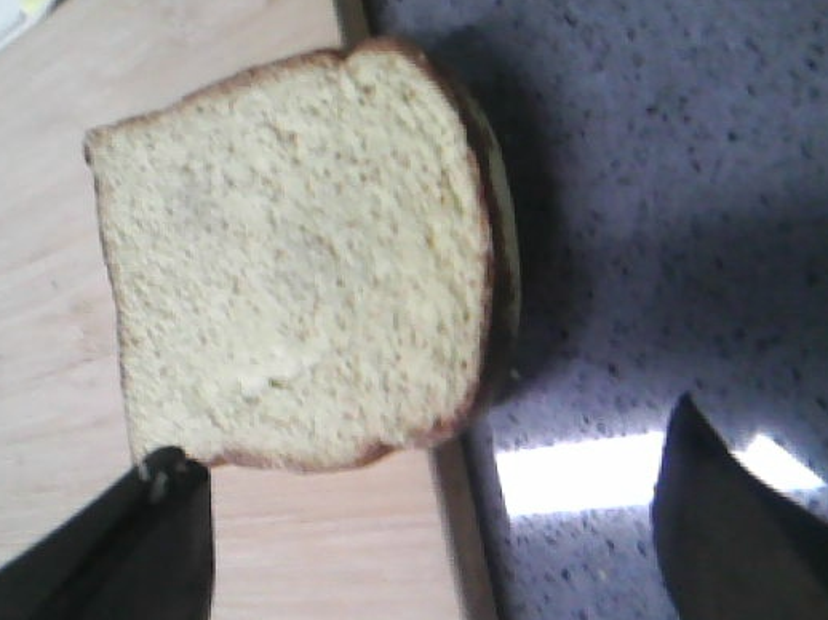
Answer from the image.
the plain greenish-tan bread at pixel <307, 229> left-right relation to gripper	Left
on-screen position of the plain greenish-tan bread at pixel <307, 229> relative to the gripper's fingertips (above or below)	Above
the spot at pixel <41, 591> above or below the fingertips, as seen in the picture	Below
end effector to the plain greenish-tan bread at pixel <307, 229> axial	108 millimeters
